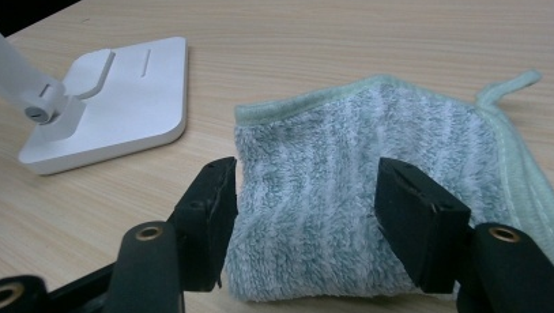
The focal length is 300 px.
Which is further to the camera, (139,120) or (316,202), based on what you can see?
(139,120)

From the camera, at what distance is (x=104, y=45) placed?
1.260 ft

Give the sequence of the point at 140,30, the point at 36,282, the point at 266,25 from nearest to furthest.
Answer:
the point at 36,282, the point at 266,25, the point at 140,30

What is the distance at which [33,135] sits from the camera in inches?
9.34

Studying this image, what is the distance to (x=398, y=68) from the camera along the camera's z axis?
0.242 meters

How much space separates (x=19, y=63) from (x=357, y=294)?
257mm

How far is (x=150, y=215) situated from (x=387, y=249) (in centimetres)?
13.8

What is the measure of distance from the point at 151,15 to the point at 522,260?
49.7 centimetres

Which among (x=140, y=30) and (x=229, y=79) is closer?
(x=229, y=79)

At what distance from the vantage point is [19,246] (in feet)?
0.592

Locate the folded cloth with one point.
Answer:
(373, 180)

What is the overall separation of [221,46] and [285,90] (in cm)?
12.1

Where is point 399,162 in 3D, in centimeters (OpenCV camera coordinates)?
(3.7, 0.2, 9.0)

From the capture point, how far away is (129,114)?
0.768 feet

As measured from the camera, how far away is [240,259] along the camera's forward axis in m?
0.126

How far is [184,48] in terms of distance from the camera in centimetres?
29.7

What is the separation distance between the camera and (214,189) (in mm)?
78

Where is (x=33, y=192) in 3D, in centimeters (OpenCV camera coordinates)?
(-17.5, 2.6, 21.3)
